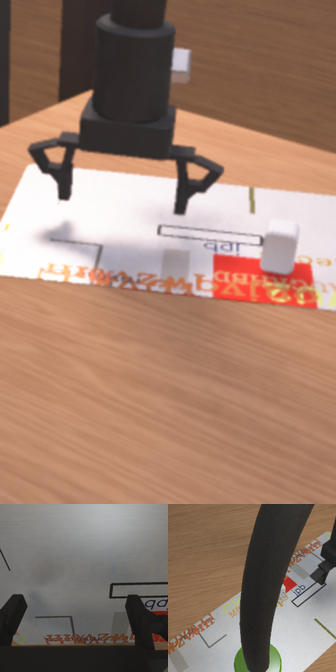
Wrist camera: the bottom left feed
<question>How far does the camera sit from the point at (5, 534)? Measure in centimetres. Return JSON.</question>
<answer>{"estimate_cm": 10.7}</answer>
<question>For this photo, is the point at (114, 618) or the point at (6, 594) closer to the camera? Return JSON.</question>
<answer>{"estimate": "point at (6, 594)"}</answer>
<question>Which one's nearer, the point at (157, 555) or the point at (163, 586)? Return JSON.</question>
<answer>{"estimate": "point at (157, 555)"}</answer>
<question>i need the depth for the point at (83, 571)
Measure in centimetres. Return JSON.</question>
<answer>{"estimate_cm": 12.6}</answer>
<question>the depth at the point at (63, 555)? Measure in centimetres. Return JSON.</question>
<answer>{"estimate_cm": 11.6}</answer>
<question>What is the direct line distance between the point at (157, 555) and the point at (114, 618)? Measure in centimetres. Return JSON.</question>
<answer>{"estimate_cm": 9.2}</answer>
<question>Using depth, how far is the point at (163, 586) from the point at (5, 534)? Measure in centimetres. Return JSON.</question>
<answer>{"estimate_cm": 14.9}</answer>
